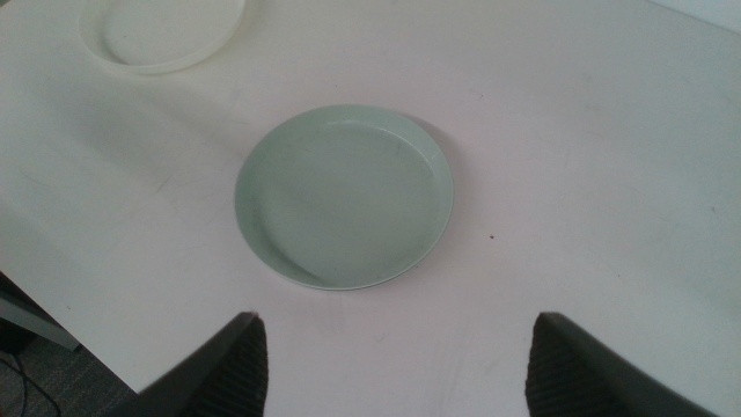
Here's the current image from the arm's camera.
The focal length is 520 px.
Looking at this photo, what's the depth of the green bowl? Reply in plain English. Around 0.450m.
